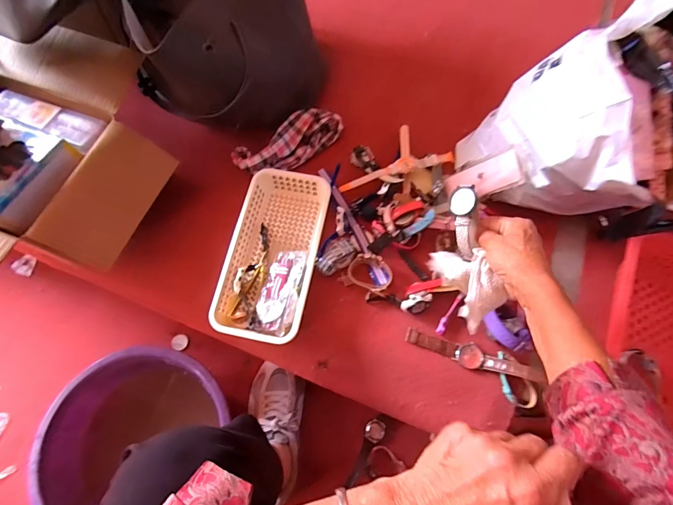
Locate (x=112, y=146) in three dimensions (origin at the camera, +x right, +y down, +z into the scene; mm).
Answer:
(-333, -158, 558)

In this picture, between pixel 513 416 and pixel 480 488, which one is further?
pixel 513 416

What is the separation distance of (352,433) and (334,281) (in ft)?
0.951

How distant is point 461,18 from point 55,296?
1.060 m

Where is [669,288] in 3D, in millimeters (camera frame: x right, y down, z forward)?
(509, 55, 572)

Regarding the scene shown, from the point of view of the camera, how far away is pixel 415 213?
0.599 m

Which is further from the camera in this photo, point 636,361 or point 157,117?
point 157,117

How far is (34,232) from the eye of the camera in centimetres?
50.9

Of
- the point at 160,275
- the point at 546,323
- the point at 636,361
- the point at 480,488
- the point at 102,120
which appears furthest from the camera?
the point at 160,275

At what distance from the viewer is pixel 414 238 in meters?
0.618

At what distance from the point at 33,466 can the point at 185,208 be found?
1.504 feet

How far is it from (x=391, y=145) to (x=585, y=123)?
0.326 m

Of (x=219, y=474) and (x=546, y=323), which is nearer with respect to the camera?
(x=219, y=474)

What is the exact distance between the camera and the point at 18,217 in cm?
51.9

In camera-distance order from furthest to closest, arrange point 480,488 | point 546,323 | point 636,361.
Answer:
point 636,361
point 546,323
point 480,488

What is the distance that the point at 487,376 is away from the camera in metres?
0.543

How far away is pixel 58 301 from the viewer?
0.791 metres

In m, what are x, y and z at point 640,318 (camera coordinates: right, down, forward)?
(0.461, 0.100, 0.568)

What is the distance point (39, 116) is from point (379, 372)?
2.233ft

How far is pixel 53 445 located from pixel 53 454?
0.015 meters

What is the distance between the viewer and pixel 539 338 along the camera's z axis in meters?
0.357

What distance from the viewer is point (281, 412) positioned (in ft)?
2.048

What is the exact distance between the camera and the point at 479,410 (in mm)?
536
